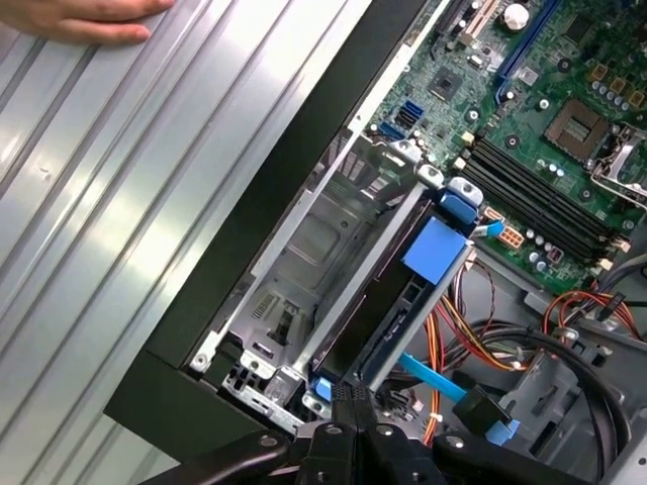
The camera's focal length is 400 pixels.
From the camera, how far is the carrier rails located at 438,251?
18.9 centimeters
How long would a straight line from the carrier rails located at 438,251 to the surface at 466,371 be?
20.6 centimeters
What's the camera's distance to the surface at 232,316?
18.0 centimeters
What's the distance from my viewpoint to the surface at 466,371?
35.0 centimeters
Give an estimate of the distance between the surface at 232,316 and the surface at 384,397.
15.4 centimeters
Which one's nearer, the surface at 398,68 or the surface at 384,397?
the surface at 398,68
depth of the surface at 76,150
34.3 centimeters
